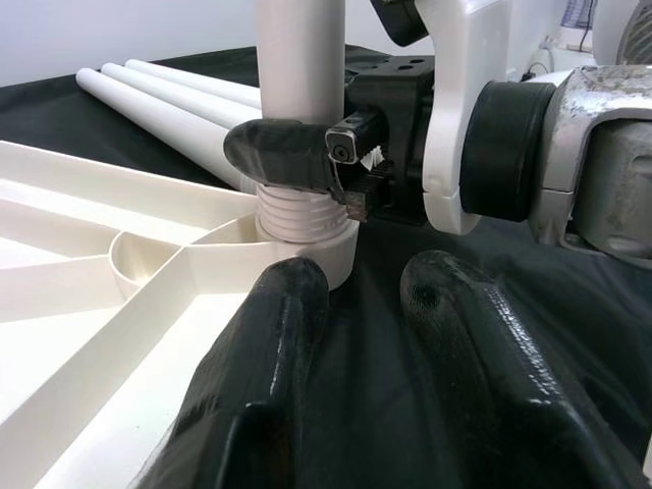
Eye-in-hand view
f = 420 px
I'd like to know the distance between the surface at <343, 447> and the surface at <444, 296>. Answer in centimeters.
9.3 cm
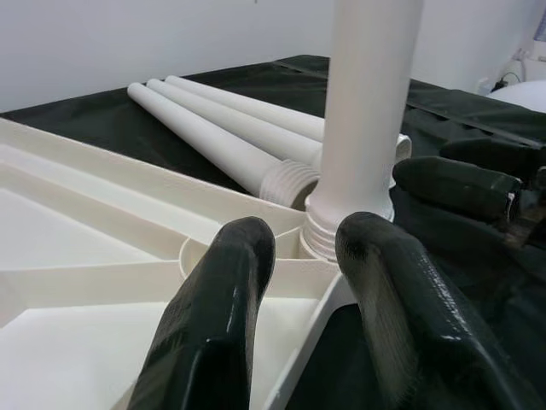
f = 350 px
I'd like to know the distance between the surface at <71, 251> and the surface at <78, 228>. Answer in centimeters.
2.5 cm
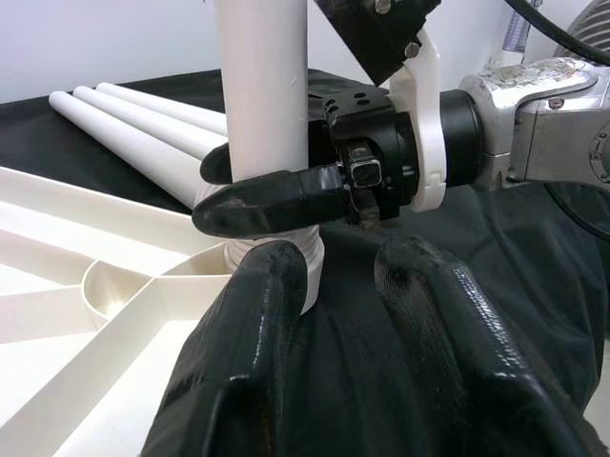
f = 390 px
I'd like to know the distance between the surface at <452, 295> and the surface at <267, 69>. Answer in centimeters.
11.6 cm
